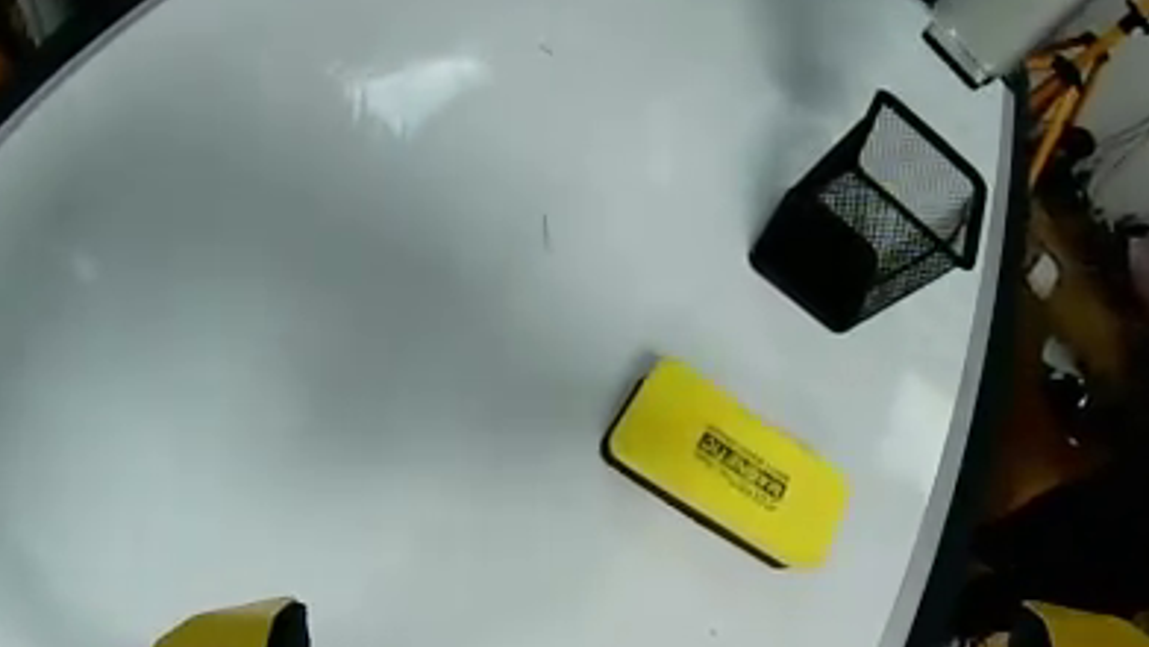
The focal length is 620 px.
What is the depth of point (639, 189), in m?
0.32
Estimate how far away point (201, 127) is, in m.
0.24
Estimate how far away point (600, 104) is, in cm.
33.6
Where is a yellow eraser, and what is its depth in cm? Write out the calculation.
Location: (680, 436)
Edge pixels: (699, 519), (762, 423)
Span in the image = √((762 − 699)² + (519 − 423)²) = 115 px
Actual span ≈ 5.1 cm
Depth = focal length × actual span / span in the image = 620 × 5.1 / 115 = 27.5 cm
